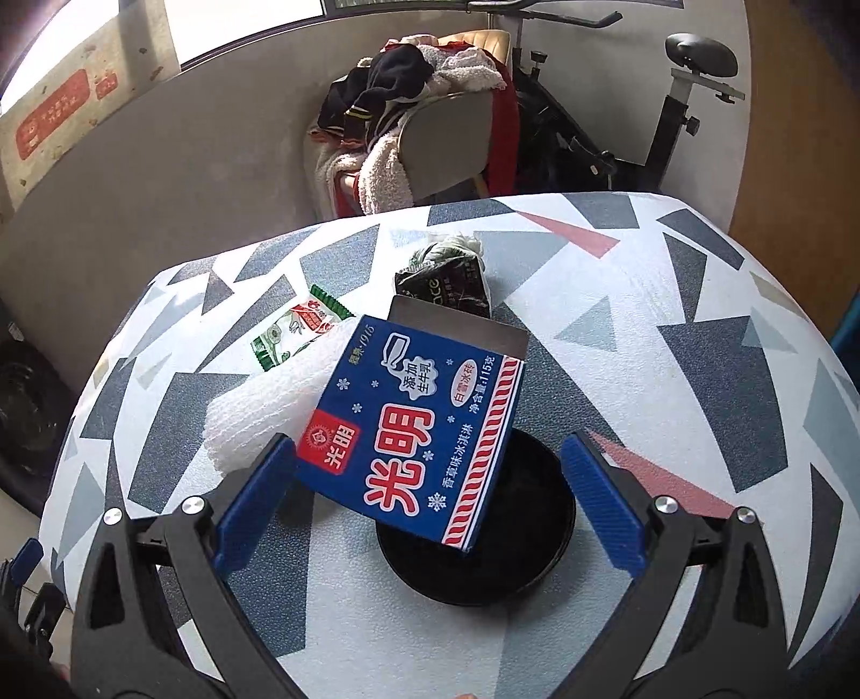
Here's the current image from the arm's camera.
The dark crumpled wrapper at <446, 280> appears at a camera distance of 235 mm.
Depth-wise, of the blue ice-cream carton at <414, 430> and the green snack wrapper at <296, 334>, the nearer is the blue ice-cream carton.
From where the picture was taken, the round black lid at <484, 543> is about 130 mm away.
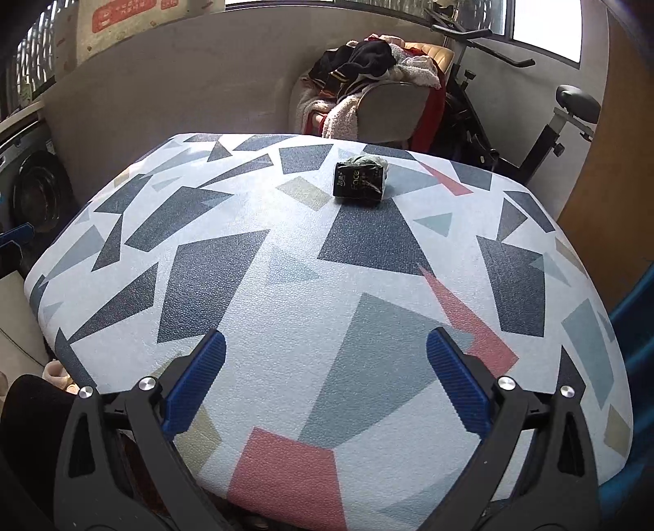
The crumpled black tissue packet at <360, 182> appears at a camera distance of 310 mm.
